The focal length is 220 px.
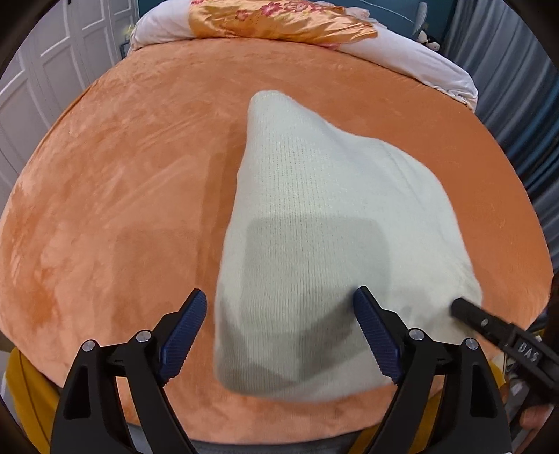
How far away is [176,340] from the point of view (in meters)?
0.07

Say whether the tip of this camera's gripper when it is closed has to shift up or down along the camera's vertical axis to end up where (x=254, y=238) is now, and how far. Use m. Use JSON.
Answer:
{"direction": "up", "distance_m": 0.032}

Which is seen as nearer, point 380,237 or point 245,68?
point 380,237

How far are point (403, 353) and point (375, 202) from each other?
0.403 ft

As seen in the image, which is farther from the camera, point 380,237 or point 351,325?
point 380,237

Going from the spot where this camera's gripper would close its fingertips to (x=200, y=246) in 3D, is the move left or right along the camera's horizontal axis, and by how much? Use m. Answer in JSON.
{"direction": "left", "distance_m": 0.076}

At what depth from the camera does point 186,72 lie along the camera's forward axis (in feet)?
1.27

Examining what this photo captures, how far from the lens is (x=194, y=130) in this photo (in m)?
0.28

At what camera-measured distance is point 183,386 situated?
0.481ft

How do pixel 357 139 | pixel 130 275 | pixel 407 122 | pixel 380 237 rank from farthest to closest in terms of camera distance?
pixel 407 122 > pixel 357 139 > pixel 130 275 > pixel 380 237

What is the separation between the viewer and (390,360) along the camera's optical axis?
6.6 cm

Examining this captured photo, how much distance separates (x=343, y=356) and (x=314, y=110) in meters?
0.37

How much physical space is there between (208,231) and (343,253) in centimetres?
13.6

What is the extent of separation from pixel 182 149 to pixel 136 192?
8.4 centimetres

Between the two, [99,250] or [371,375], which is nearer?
[371,375]

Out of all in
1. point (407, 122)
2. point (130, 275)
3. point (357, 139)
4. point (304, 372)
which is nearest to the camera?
point (304, 372)

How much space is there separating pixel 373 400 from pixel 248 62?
0.70 meters

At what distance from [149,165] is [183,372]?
0.818 ft

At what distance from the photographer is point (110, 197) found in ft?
0.70

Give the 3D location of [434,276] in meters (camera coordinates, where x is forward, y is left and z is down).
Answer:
(0.151, -0.136, 0.036)

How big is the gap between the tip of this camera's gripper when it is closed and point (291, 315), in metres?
0.02

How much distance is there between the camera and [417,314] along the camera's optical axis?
140 millimetres

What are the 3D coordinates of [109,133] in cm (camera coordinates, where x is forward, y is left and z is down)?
(27.3, 31.4, -18.7)

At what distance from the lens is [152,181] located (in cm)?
22.9

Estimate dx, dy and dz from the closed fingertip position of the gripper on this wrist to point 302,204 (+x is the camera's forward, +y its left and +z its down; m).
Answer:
(0.013, -0.016, -0.055)

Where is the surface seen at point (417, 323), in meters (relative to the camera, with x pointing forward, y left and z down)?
(0.139, -0.112, 0.072)

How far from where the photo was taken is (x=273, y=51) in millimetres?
487
